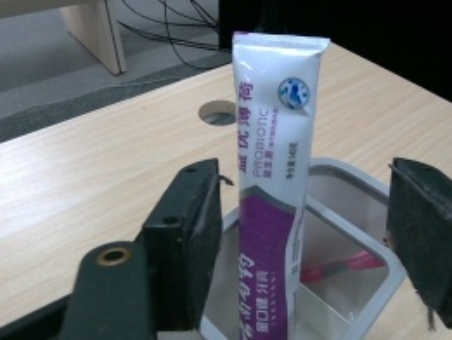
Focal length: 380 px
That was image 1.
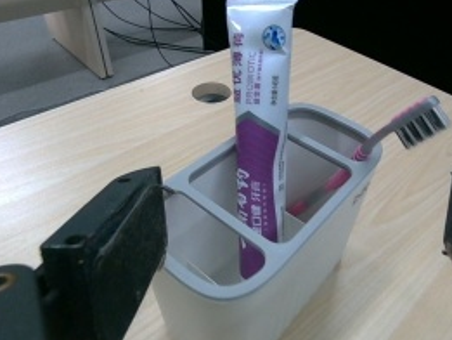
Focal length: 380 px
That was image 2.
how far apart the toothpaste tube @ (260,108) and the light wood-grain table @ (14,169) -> About 28.0 centimeters, straight-line.
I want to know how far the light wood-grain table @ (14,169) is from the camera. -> It's roughly 38.1 centimeters from the lens.
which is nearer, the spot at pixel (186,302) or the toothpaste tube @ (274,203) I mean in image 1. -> The spot at pixel (186,302).
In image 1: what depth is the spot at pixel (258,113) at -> About 15.1 centimeters from the camera.
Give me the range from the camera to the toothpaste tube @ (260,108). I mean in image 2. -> Depth: 20.6 centimeters.
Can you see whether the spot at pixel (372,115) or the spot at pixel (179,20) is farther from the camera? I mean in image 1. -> Farther: the spot at pixel (179,20)
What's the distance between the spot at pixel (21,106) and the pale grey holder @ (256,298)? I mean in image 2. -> Approximately 170.6 centimeters.
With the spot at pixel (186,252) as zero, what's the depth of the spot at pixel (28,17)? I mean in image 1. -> 208.2 centimeters farther.
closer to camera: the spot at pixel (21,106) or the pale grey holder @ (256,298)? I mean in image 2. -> The closer one is the pale grey holder @ (256,298).
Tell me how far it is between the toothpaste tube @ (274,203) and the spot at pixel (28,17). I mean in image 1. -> It comes to 241.8 centimeters.
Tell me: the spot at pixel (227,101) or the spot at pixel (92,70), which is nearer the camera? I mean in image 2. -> The spot at pixel (227,101) is closest.
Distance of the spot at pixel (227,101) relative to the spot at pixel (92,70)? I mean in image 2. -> 153.0 centimeters or so.
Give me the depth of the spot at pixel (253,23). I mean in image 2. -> I'd say 19.6 centimeters.
